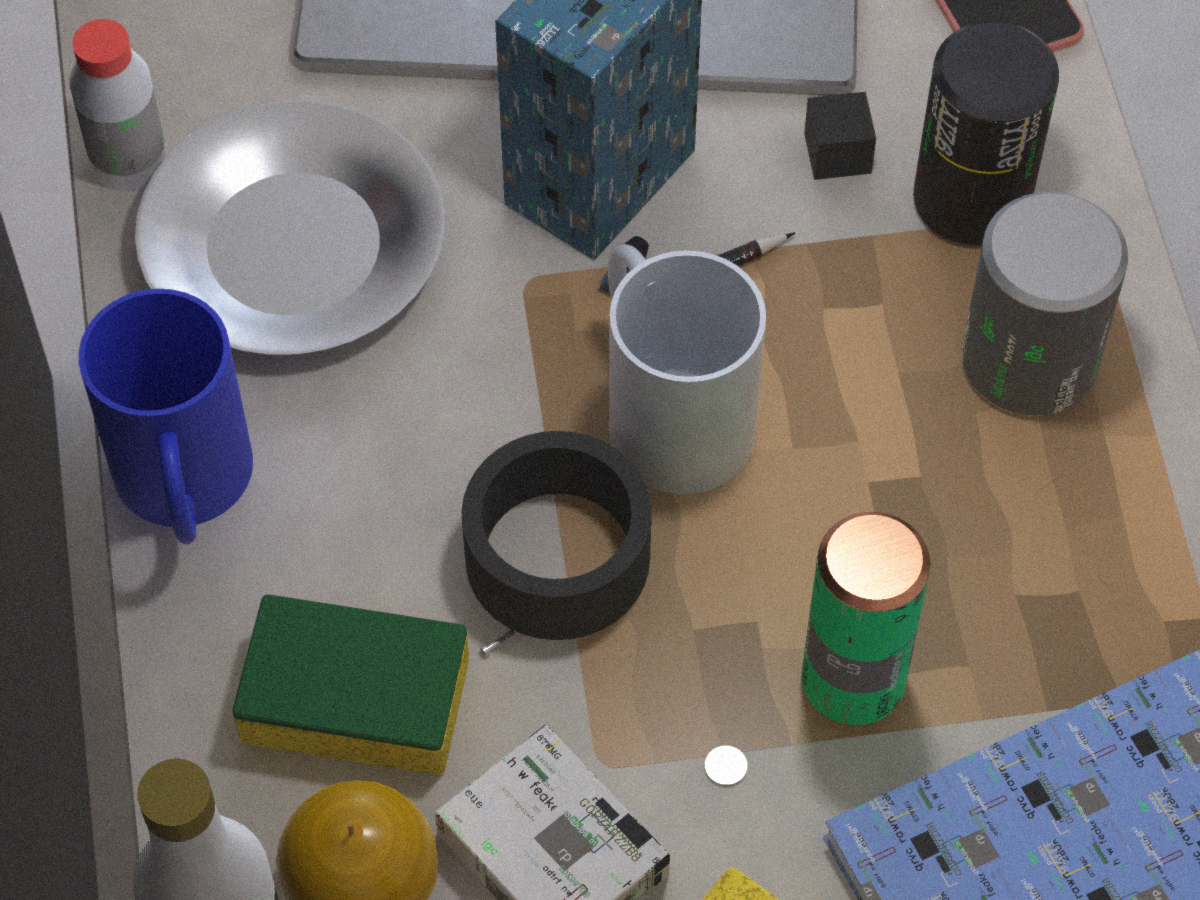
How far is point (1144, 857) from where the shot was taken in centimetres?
139.1

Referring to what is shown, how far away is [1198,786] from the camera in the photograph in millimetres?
1410

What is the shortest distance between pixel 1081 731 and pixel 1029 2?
471mm

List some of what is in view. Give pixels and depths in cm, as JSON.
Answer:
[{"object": "coin", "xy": [726, 765], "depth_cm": 143.5}, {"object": "mug", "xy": [160, 371], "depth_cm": 150.7}]

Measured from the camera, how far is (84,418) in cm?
252.2

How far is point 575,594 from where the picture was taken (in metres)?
1.432

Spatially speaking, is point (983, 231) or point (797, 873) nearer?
point (797, 873)

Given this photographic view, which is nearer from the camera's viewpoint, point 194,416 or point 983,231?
point 194,416

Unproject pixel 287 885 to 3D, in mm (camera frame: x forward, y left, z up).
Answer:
(1352, 147, -205)

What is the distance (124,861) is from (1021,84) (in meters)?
1.137

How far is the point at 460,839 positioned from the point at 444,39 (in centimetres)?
50.2

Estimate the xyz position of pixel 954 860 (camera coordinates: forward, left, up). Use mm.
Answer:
(1391, -172, -199)

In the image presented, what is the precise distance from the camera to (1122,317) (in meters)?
1.572

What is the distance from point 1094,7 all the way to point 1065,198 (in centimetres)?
133.0

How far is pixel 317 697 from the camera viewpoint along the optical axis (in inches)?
55.78

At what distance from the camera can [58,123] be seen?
2.684 m

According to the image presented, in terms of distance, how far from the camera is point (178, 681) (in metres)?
1.461

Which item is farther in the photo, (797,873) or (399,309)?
(399,309)
